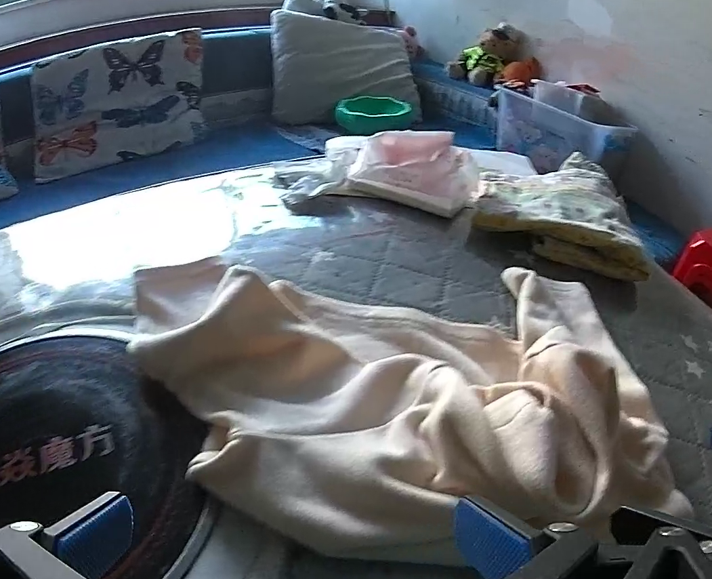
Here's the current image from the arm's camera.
Pixel <708, 256> is less than 0.4 m from camera, true?
=> No
More than 0.66 m between the camera and pixel <348, 321>?
=> No
I want to know how far pixel <389, 279> is from the camera. Measure in m.
=> About 0.403 m
In this picture, how far from the camera is pixel <237, 121>, in m?
=> About 1.805 m
i need the depth for pixel <447, 243>
Measure in m.
=> About 0.466 m
What is the distance between pixel <708, 256> and pixel <447, 243>, measured point to point, in m?
=> About 1.034 m
Looking at this photo, what's the depth of pixel <500, 26>, in m?
=> About 1.752 m
